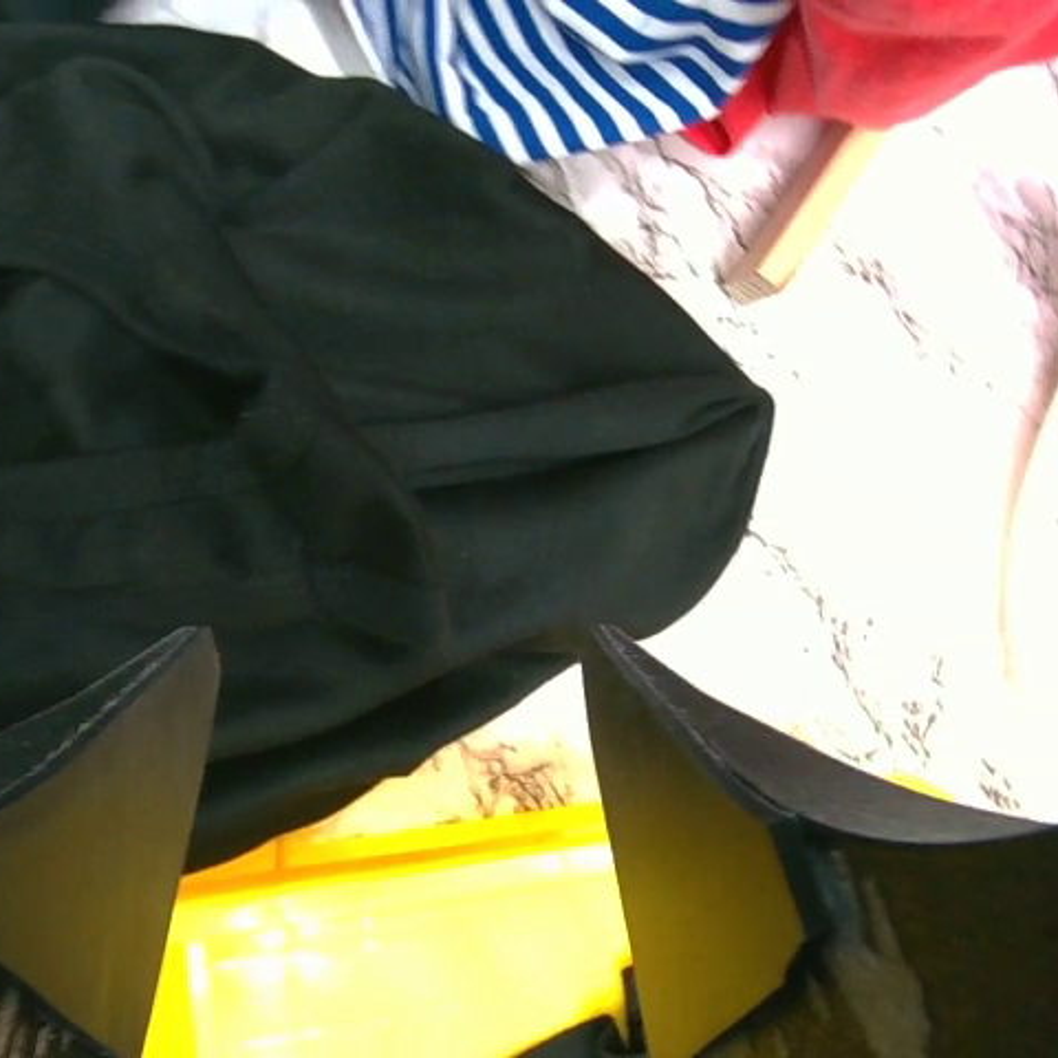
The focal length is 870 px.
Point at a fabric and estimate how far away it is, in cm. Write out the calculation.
Position in the image: (545, 78)
Opposite edges: (389, 81), (743, 81)
Size in pixels = 743 − 389 = 354 px
True size ≈ 9.8 cm
Distance = focal length × true size / size in pixels = 870 × 9.8 / 354 = 24.1 cm
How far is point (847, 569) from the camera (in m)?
0.305
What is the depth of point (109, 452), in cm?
20.6
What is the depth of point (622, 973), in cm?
29.8
